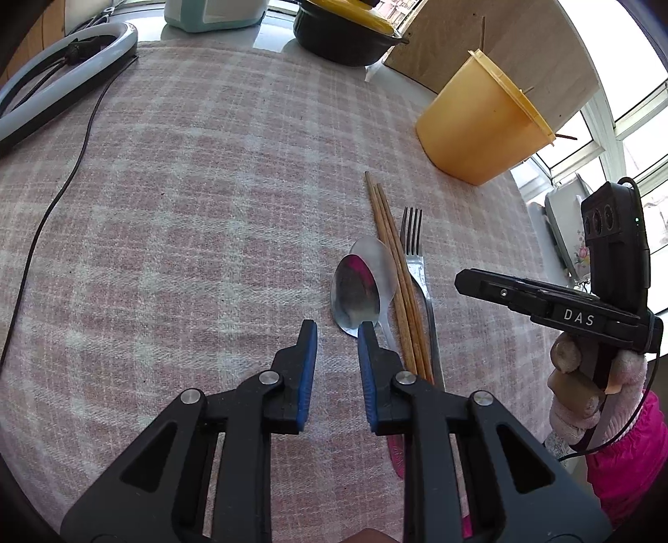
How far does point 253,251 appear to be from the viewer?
149 millimetres

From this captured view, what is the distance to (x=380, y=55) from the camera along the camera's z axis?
0.294 meters

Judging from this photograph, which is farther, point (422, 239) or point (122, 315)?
point (422, 239)

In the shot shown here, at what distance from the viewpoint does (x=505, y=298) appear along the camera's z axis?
0.460ft

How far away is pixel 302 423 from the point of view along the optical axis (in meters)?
0.066

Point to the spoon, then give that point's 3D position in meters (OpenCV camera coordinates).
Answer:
[356,295], at (0.013, 0.019, 0.156)

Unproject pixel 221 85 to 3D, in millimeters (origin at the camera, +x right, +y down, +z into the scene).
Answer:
(-109, -170, 184)

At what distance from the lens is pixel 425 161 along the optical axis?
27.2 centimetres

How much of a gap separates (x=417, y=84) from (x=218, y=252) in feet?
1.613

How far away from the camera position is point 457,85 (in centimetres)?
21.1

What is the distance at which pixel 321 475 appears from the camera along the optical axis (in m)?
0.115

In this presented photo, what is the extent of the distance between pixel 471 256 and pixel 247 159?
233mm

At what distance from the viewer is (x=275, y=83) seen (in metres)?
0.214

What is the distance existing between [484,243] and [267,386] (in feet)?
0.946

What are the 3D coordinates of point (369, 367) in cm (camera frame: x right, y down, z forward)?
(1.2, 3.7, 8.7)

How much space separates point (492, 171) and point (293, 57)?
0.298 meters

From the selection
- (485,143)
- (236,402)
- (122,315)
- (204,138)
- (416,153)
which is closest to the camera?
(236,402)

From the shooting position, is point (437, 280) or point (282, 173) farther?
point (437, 280)
